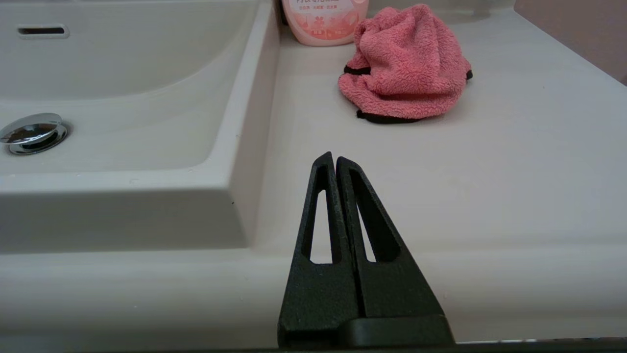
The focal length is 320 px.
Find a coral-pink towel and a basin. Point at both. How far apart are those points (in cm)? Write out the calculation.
Coral-pink towel: pixel (408, 71), depth ~ 27.9 cm
Basin: pixel (151, 70), depth ~ 40.9 cm
Difference in the image plane ~ 29.9 cm
Depth difference = 40.9 - 27.9 = 13.0 cm
Straight-line distance = sqrt(difference in the image plane**2 + depth difference**2) = sqrt(29.9**2 + 13.0**2) = 32.6 cm
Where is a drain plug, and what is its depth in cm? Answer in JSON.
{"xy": [36, 133], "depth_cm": 38.3}
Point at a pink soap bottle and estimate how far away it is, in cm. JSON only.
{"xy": [323, 20], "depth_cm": 39.6}
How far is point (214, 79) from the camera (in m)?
0.383
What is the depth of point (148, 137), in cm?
36.1
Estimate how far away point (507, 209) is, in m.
0.228
